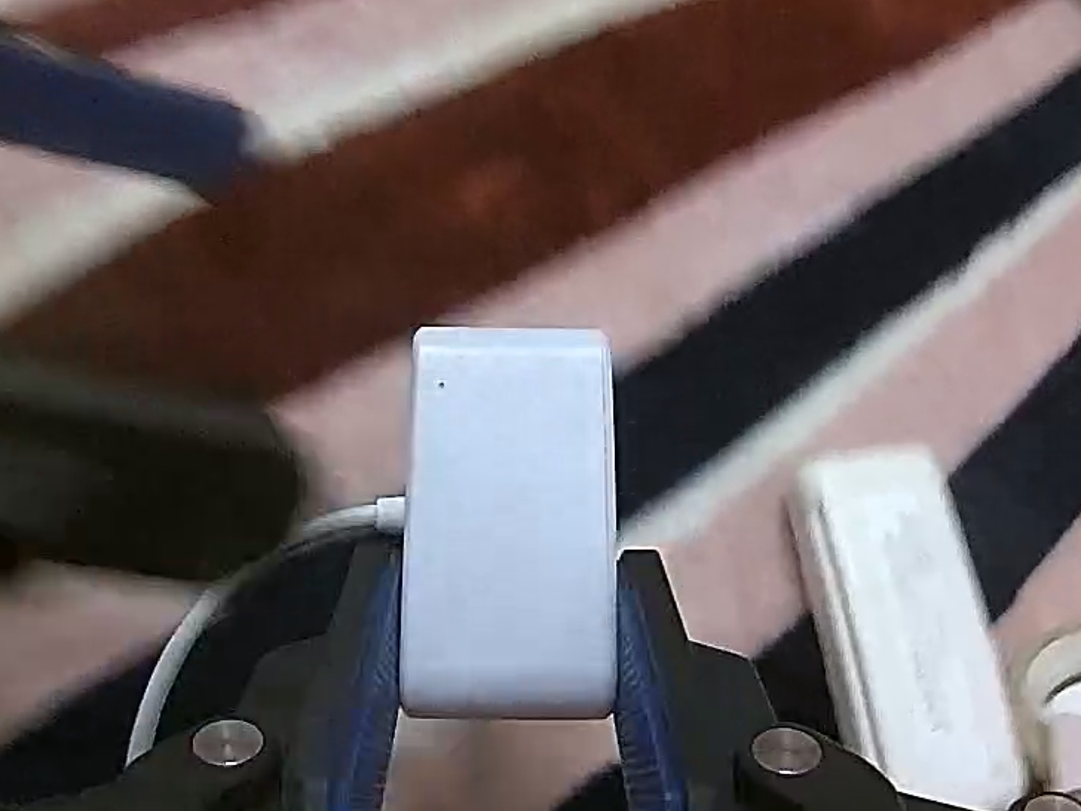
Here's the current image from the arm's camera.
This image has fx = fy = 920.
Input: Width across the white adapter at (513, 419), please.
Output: Around 2.5 centimeters.
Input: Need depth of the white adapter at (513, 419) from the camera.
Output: Around 11.4 centimeters.
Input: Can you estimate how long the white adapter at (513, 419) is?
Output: Around 4.8 centimeters.
